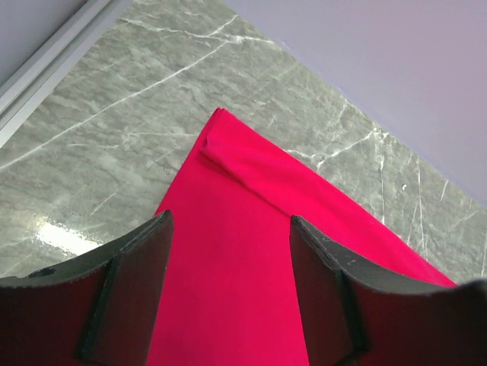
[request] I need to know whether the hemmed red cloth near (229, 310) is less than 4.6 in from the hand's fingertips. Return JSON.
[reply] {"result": false}
